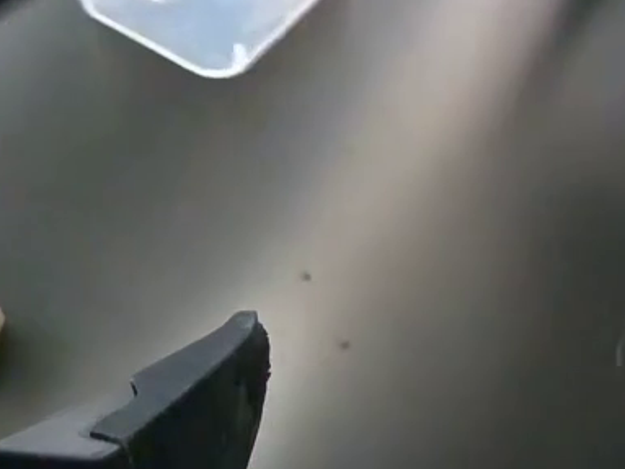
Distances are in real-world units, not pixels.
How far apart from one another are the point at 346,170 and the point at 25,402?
204 mm

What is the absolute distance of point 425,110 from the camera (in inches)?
14.22

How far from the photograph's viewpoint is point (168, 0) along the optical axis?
0.318 m

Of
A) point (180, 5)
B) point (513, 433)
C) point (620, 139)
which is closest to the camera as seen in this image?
point (513, 433)

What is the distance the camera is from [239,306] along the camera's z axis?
0.286 m

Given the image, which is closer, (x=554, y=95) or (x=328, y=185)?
(x=328, y=185)

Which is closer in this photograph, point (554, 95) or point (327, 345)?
point (327, 345)

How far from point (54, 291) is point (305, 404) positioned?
0.139m

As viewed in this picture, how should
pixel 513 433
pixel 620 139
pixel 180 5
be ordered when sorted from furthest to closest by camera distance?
pixel 620 139 > pixel 180 5 > pixel 513 433

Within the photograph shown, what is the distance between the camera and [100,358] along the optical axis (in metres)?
0.270

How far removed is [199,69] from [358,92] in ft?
0.343

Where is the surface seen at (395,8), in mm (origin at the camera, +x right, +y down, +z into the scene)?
(66, -177, 413)

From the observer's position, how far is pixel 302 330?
280 mm

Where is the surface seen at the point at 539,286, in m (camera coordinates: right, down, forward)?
(0.135, 0.031, 0.298)

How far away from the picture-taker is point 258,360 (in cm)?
10.0

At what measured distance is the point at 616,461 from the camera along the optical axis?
0.250m

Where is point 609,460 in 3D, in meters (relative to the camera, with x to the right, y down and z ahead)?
(0.153, 0.117, 0.250)

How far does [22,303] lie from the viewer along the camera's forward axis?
28.4cm

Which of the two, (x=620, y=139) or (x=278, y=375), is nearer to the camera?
(x=278, y=375)

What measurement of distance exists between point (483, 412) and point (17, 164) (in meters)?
0.291

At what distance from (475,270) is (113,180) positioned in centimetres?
21.5

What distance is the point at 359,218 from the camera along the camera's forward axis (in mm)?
316

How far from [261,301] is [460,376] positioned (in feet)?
0.371
